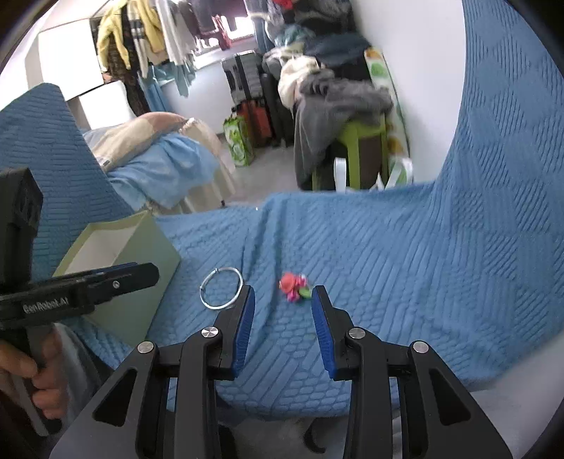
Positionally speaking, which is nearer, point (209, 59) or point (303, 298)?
point (303, 298)

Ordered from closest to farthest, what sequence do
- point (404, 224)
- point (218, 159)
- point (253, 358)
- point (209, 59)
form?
point (253, 358) → point (404, 224) → point (218, 159) → point (209, 59)

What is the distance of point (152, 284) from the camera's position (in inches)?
5.64

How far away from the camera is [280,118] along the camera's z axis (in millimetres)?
1410

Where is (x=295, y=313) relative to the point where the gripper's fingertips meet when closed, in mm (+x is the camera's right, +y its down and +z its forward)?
(17, 54, 113)

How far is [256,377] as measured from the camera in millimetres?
192

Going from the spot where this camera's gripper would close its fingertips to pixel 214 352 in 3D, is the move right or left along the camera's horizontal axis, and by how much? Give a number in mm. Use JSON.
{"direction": "left", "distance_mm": 25}

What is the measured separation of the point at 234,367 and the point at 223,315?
0.029m

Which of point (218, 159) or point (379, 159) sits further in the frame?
point (218, 159)

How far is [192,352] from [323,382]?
0.173 m

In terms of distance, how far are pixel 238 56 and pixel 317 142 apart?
1.159 metres

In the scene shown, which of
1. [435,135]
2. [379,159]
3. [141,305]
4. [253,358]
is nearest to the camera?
[253,358]

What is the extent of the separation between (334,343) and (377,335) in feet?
0.550

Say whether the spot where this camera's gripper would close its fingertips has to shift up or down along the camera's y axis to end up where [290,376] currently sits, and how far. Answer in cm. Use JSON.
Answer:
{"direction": "down", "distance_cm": 10.8}

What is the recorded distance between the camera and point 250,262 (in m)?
0.302

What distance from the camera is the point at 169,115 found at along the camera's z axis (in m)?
0.612

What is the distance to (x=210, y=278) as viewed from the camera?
30.2 cm

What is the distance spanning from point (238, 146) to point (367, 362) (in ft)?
5.055

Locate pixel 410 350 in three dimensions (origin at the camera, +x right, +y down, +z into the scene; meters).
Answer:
(0.051, 0.045, 0.064)

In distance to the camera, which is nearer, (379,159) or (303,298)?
(303,298)

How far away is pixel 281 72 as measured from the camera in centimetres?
108.7

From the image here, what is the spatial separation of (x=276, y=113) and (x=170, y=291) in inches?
57.52

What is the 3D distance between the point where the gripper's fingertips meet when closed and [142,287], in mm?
104

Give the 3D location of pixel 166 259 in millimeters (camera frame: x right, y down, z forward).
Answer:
(-180, 38, 311)

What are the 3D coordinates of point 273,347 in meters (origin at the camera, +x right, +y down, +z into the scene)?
(-0.007, 0.122, 0.214)

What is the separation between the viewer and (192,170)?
0.703 metres

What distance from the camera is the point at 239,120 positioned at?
134.2cm
